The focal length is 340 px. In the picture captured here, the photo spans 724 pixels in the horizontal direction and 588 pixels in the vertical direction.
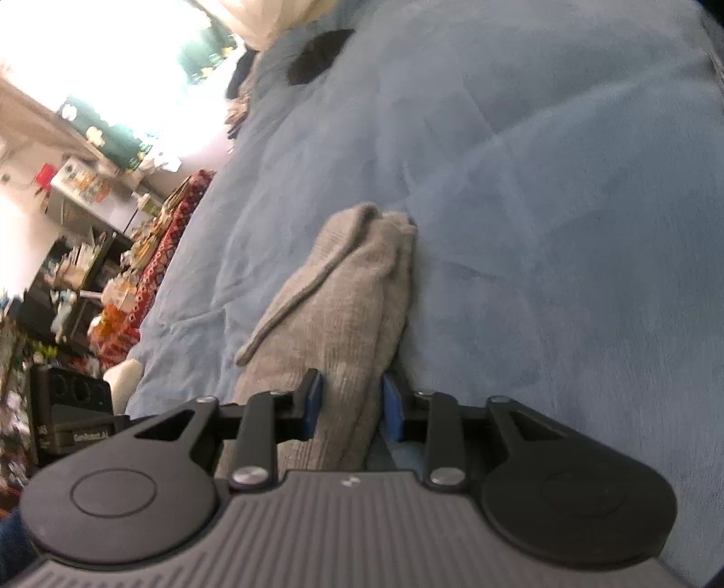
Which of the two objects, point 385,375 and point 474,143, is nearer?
point 385,375

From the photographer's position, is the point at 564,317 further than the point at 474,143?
No

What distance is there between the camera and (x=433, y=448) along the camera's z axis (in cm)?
6.7

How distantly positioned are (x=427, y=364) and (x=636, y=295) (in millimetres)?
95

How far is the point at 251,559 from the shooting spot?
3.6 centimetres

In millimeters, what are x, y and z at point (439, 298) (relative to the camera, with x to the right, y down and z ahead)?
(39, 0, 157)

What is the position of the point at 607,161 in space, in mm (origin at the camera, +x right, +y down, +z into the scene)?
(109, -60, 107)

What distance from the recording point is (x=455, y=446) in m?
0.067

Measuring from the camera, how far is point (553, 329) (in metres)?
0.111

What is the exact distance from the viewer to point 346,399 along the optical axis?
0.124 m

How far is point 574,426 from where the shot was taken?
0.297 ft

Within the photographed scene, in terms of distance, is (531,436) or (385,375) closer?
(531,436)

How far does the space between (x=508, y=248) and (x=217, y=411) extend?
0.132 metres

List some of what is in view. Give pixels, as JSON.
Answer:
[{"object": "sock", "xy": [343, 299]}]

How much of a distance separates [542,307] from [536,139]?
9.2 centimetres

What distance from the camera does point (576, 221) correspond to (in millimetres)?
115

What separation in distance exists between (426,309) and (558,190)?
8.5 cm

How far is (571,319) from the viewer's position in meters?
0.107
